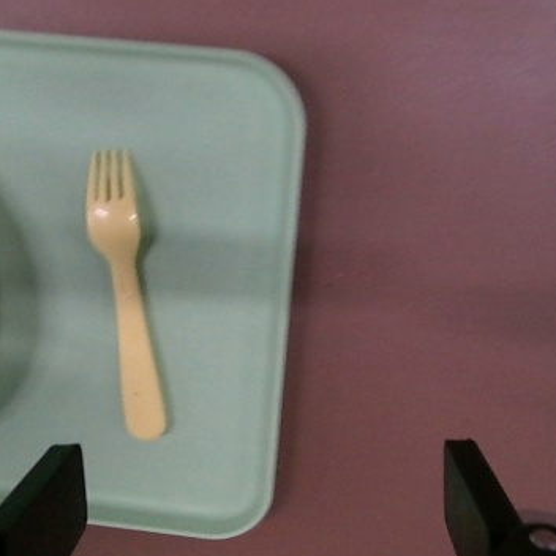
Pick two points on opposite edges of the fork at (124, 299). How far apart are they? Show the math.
Physical size ≈ 15.9 cm
Edge pixels: (103, 150), (145, 439)
Size in pixels = sqrt((145 - 103)^2 + (439 - 150)^2) = 292 px
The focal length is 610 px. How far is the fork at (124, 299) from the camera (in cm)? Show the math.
Distance = focal length * physical size / size in pixels = 610 * 15.9 / 292 = 33.2 cm
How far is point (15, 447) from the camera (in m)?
0.35
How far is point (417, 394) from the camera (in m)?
0.33
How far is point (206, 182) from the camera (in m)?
0.30
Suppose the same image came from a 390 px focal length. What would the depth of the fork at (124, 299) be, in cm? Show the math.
Distance = focal length * physical size / size in pixels = 390 * 15.9 / 292 = 21.2 cm
